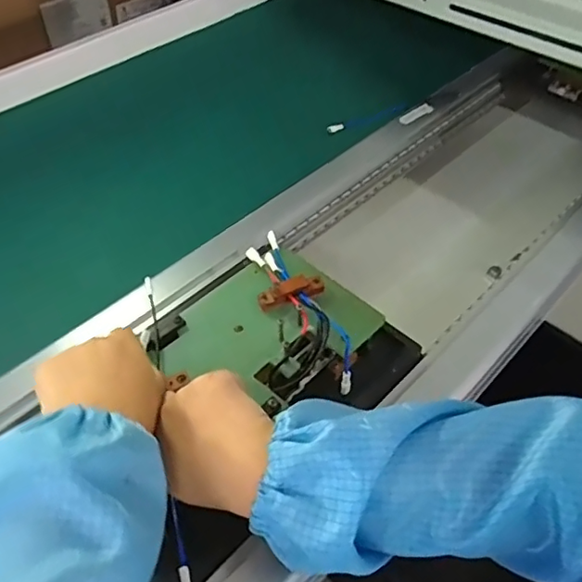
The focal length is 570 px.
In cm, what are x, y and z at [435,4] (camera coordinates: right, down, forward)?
(18.3, -36.4, 72.5)

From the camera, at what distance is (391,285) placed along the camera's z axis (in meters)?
0.803

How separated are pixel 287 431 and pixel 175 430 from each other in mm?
85

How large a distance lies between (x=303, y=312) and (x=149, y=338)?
0.419 feet

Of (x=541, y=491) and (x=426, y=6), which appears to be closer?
(x=541, y=491)

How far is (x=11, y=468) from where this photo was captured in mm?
285

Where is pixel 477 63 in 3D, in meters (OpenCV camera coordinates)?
(0.251, -0.306, 0.769)

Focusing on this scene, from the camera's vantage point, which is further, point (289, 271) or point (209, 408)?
point (289, 271)

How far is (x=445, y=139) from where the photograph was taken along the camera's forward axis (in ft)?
2.610

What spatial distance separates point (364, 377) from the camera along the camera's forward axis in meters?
0.501

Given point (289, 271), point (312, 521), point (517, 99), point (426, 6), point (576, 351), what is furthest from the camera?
point (576, 351)

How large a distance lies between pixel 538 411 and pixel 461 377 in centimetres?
63.7

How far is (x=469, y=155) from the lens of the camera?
0.957 m

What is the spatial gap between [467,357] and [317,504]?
0.703 metres

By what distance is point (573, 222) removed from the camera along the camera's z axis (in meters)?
0.768

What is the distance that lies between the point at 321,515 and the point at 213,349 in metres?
0.267

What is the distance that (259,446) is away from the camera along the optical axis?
0.338 m

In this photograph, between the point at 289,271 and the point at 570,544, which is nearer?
the point at 570,544

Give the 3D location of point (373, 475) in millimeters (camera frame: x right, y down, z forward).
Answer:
(43, 96, 296)

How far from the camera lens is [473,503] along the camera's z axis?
32.3 cm

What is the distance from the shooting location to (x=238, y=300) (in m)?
0.540

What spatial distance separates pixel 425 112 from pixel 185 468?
58.8cm

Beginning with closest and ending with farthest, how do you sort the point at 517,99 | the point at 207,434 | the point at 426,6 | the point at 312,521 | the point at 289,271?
the point at 312,521 < the point at 207,434 < the point at 289,271 < the point at 426,6 < the point at 517,99
